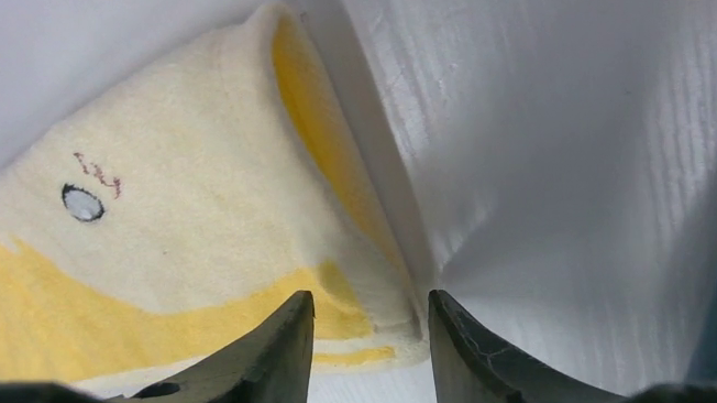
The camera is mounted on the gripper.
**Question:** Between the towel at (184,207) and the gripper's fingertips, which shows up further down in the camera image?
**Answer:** The gripper's fingertips.

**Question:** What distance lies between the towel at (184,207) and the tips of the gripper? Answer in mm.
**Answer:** Approximately 76 millimetres.

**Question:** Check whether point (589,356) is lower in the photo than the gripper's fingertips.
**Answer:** Yes.

